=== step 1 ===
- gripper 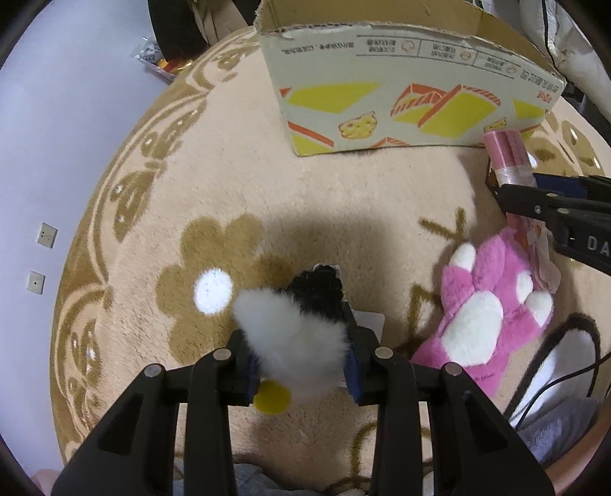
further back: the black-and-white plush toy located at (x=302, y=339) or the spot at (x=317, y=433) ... spot at (x=317, y=433)
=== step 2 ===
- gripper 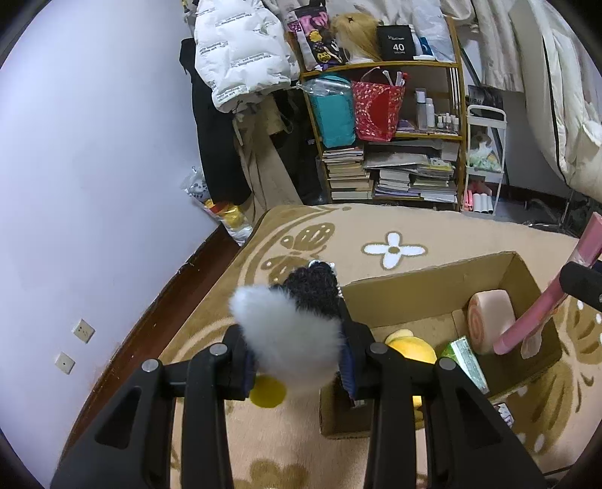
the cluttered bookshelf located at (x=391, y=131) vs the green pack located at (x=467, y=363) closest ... green pack
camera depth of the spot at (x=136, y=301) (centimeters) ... 89.1
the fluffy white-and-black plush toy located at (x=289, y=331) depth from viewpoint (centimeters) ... 8.0
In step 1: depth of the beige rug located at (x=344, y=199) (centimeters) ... 16.8
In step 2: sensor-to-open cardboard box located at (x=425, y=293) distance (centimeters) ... 23.1
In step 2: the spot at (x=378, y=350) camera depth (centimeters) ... 7.5
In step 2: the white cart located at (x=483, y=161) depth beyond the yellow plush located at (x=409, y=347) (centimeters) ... 49.6
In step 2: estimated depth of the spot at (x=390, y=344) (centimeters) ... 22.6
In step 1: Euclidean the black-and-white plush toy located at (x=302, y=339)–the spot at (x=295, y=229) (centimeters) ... 9.9
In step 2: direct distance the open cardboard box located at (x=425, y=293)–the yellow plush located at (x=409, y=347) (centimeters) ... 6.3
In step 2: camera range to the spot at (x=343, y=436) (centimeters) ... 12.2
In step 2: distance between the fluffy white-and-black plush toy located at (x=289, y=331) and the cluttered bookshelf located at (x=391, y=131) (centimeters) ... 96.1
